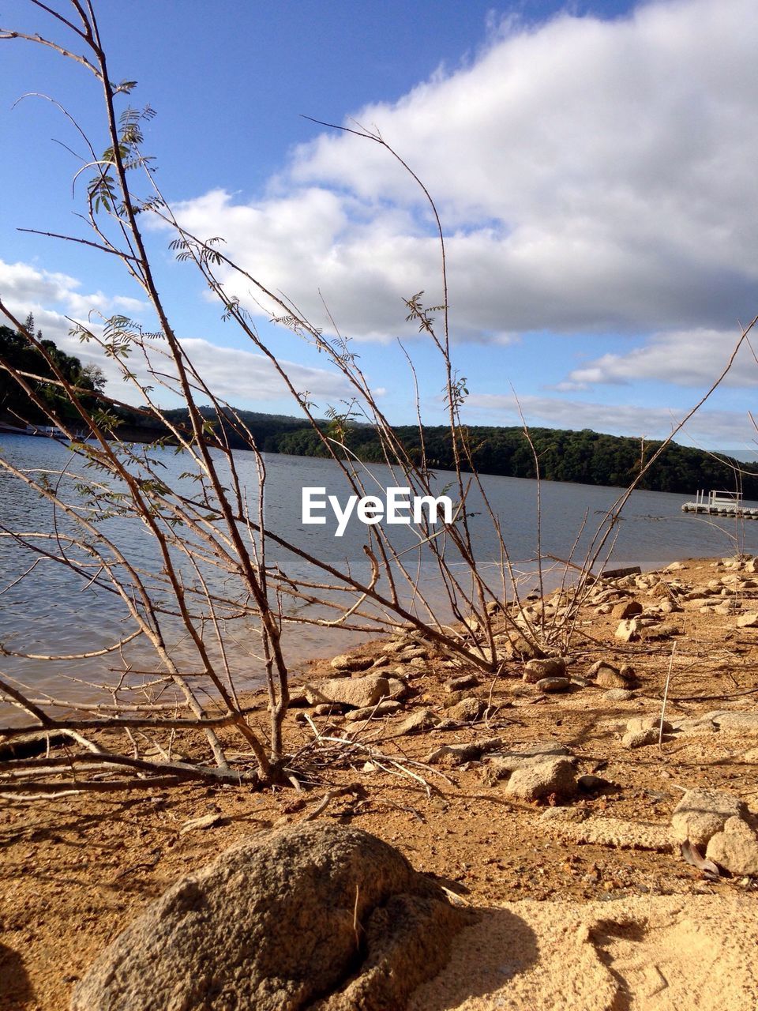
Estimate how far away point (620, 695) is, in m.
4.16
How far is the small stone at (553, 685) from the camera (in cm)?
455.5
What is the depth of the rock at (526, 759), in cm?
302.7
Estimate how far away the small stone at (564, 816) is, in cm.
255.7
